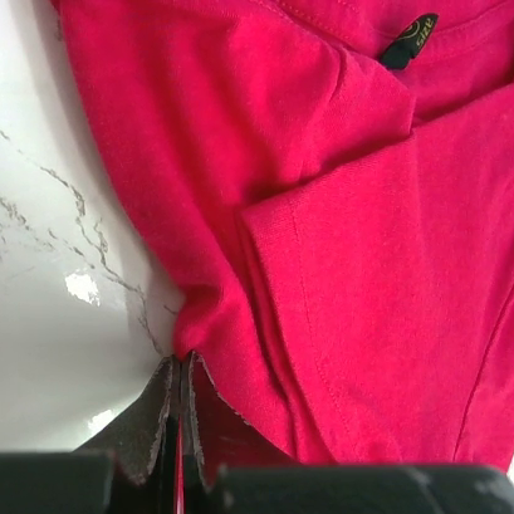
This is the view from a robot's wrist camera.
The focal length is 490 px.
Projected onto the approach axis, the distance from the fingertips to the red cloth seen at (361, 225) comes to 4.9 centimetres.
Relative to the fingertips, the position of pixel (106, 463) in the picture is lower.
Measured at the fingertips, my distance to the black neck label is 12.9 centimetres.
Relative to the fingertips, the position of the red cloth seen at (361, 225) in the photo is higher.
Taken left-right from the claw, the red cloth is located 6.3 centimetres right.
